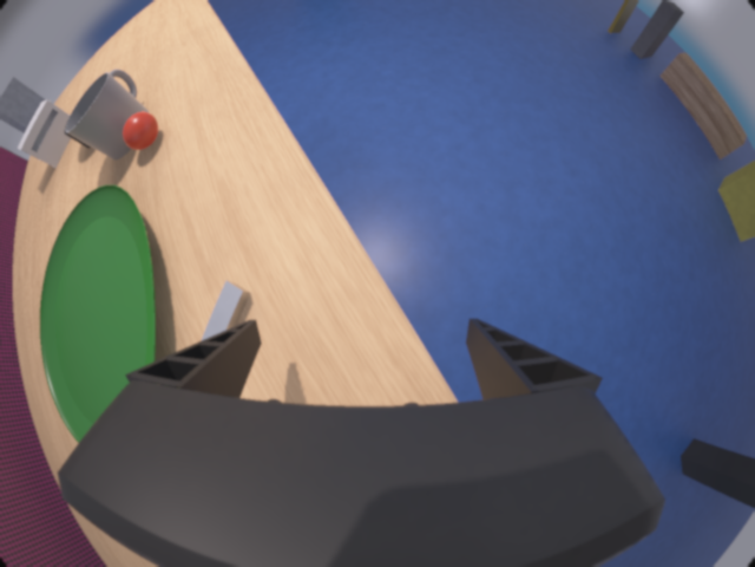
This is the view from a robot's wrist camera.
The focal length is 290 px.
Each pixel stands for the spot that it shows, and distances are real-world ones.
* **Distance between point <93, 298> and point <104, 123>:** 177 mm
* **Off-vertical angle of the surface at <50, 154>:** 0 deg
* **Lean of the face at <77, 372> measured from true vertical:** 90 deg
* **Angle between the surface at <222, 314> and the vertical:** 90 deg
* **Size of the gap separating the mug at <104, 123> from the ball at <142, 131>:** 12 mm
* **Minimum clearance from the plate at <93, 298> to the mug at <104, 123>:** 46 mm
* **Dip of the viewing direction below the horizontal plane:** 81 deg
